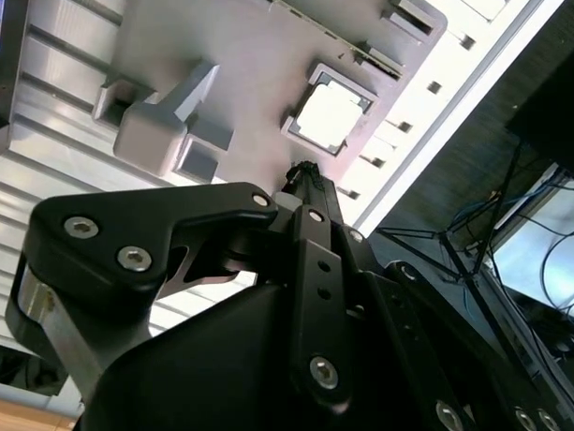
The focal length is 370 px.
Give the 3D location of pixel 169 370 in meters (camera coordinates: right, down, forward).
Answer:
(-0.019, 0.025, 0.060)

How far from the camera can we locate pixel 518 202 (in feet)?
3.563

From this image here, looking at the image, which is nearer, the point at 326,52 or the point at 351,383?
the point at 351,383

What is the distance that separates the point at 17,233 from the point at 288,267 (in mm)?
405

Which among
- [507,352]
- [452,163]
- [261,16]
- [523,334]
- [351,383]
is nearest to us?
[351,383]

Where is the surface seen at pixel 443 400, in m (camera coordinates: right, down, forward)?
(0.030, 0.035, 0.070)

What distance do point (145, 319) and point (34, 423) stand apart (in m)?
1.000

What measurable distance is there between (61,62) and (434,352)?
34.2 cm

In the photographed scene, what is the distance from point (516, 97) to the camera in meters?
1.139

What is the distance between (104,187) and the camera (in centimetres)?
36.0

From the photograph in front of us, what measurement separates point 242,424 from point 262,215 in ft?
0.203

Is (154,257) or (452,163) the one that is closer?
(154,257)

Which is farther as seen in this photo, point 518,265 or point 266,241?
point 518,265

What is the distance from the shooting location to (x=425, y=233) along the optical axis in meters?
1.307

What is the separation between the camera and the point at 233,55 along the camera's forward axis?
0.952 ft

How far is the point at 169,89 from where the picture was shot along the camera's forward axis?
0.304 m

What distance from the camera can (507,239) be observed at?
1265mm

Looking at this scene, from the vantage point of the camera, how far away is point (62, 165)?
1.137 ft

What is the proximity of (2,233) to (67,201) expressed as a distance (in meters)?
0.400

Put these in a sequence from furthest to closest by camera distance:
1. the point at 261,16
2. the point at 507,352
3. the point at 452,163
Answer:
the point at 452,163
the point at 507,352
the point at 261,16

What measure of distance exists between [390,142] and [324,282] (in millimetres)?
273

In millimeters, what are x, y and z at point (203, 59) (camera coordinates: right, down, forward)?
(-66, -123, 291)

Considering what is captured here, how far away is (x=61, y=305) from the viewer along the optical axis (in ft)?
0.238
